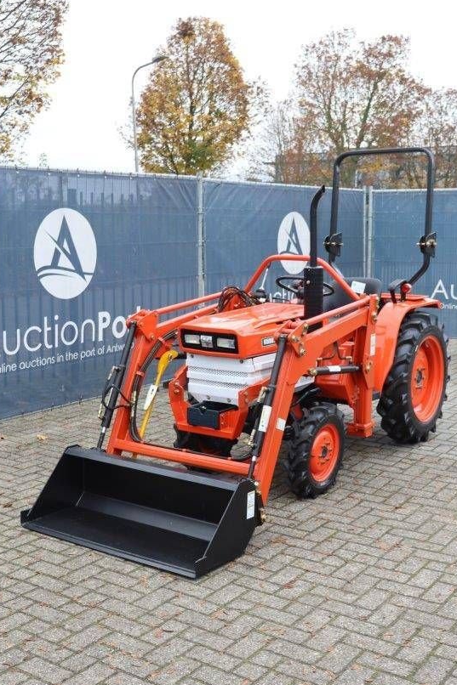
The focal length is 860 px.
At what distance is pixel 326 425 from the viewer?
19.0 ft

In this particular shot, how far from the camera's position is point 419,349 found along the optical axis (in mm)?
7394

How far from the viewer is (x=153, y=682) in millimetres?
3602

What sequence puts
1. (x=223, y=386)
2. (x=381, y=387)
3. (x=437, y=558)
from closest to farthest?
(x=437, y=558), (x=223, y=386), (x=381, y=387)

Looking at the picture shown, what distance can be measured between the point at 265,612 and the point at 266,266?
335 centimetres

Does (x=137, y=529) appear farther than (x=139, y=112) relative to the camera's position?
No

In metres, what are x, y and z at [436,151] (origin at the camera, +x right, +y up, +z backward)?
(8.20, 7.54, -34.26)

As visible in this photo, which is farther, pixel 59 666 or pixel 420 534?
pixel 420 534

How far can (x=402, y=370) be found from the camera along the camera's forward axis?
6808mm

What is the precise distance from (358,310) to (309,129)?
27.3 metres

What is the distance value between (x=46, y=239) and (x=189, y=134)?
23876 millimetres

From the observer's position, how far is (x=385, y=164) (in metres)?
32.4

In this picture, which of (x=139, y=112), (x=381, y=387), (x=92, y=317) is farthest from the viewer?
(x=139, y=112)

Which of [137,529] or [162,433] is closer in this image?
[137,529]

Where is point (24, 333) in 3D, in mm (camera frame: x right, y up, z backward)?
(-1895, 83, -8002)

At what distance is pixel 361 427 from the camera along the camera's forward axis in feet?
21.3

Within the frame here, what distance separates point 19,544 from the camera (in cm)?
507

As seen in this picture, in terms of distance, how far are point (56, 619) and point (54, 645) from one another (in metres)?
0.25

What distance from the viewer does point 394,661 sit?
377 cm

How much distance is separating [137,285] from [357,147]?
23451 mm

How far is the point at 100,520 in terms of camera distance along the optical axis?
5241 mm

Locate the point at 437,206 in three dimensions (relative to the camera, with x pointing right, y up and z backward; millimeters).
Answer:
(3122, 2037, -12925)
